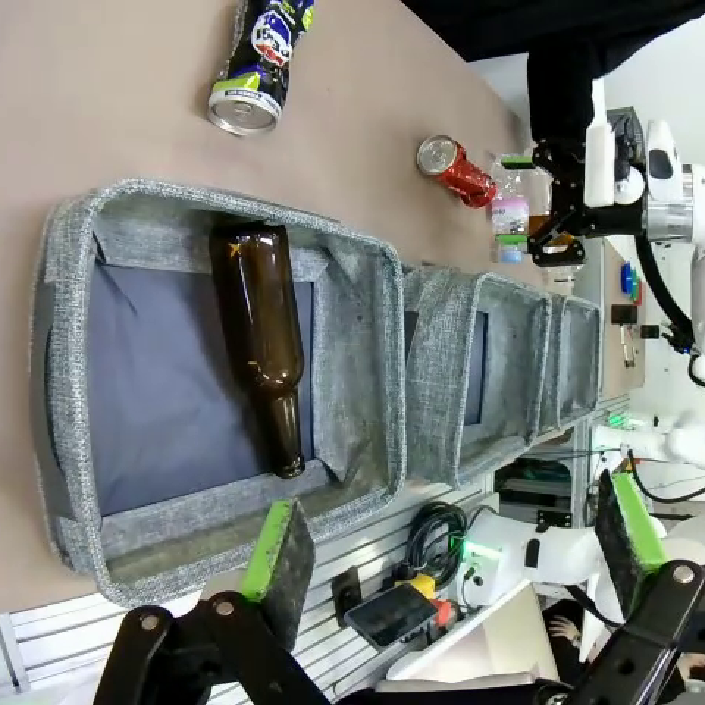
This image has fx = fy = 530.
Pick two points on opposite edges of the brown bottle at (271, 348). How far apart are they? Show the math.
Real size ≈ 5.4 cm
Opposite edges: (228, 355), (299, 345)
Apparent size = √((299 - 228)² + (355 - 345)²) = 72 px
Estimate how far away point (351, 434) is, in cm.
47.2
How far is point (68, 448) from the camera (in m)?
0.21
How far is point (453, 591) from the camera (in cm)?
98.5
